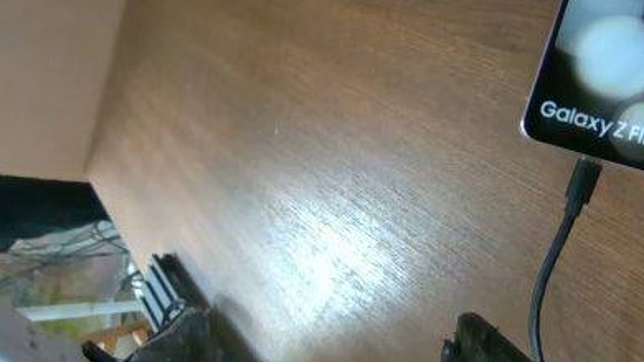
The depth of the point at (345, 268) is 38.7 cm.
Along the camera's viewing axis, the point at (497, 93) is 30.1 cm out.
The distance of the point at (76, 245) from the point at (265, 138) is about 209.1 cm.
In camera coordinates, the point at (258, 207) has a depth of 47.6 cm.
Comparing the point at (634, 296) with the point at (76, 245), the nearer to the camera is the point at (634, 296).
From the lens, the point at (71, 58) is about 77.0 cm away.
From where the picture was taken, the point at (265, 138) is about 47.8 cm away.
